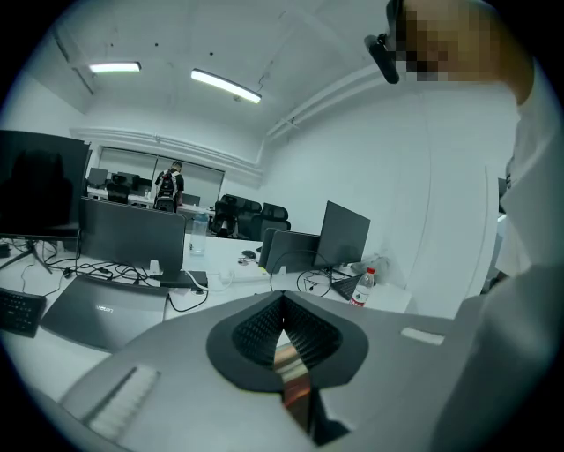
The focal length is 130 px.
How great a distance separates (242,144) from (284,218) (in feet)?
8.429

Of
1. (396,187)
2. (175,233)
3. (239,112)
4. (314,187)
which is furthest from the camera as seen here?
(239,112)

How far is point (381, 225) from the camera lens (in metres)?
1.106

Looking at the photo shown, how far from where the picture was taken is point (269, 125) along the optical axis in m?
2.917

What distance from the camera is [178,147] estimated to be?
2.193 m

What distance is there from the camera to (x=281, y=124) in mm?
2226

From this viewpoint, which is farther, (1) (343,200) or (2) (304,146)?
(2) (304,146)

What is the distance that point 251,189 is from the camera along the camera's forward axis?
3445 mm

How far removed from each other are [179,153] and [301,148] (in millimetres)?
2651

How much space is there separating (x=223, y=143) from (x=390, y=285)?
3808 mm

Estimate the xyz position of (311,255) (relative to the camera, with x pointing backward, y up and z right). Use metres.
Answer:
(-0.793, -0.185, 0.193)

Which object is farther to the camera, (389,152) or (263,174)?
(263,174)

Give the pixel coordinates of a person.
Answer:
(168, 186)

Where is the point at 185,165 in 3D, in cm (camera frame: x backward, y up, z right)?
(-265.8, 145.0, -228.5)

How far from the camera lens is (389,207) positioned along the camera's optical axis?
3.468 feet

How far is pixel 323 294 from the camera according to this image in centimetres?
59.8

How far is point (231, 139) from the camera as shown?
2.765 metres

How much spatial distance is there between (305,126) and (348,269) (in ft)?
8.772
